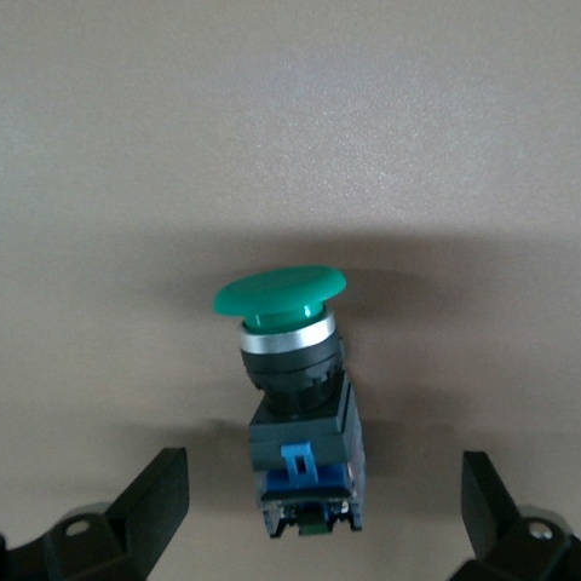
The depth of the green button is 5 inches.
